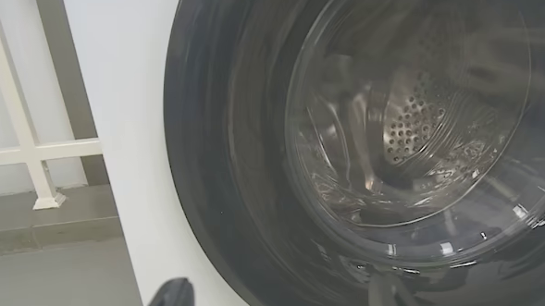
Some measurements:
The spot at pixel (289, 42) sits 36.1 cm from the camera.
The segment joining the spot at pixel (50, 263) and the spot at pixel (440, 255) has a length of 87.3 cm.
The range from the camera to the spot at pixel (440, 255) is 46.6 cm.
Relative to the camera, the spot at pixel (283, 87) sits at a depth of 37.5 cm.
distance from the spot at pixel (297, 59) to the spot at pixel (514, 62) is roughly 21.8 cm
The range from the camera to the spot at pixel (514, 62) is 42.9 cm.
The spot at pixel (297, 59) lies at roughly 37.1 cm from the camera.
